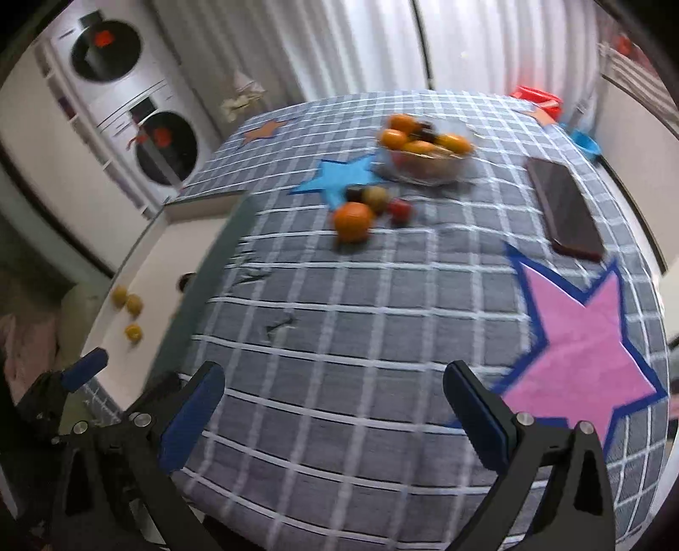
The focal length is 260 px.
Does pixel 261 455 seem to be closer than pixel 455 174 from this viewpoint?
Yes

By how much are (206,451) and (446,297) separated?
23.5 cm

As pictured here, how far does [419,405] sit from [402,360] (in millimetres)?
35

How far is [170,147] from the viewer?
45.64 inches

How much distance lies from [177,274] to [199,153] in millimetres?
1553

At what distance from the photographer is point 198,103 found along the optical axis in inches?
56.71

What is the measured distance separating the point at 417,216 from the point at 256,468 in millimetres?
263

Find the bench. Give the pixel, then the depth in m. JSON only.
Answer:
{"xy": [382, 318], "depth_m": 0.197}

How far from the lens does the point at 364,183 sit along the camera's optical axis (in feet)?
0.954

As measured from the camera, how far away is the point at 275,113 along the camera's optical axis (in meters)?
0.555

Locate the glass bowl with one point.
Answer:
[425,168]

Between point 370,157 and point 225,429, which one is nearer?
point 225,429

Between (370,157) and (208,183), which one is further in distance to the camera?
(208,183)

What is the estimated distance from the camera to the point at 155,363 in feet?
0.623

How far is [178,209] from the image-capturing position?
360mm

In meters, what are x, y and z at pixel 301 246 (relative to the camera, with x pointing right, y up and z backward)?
(-0.032, 0.044, -0.260)

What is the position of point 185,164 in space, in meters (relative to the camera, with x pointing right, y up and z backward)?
(-0.921, 0.786, -1.302)

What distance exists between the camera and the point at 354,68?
43.04 inches

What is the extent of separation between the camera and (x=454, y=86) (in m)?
1.028
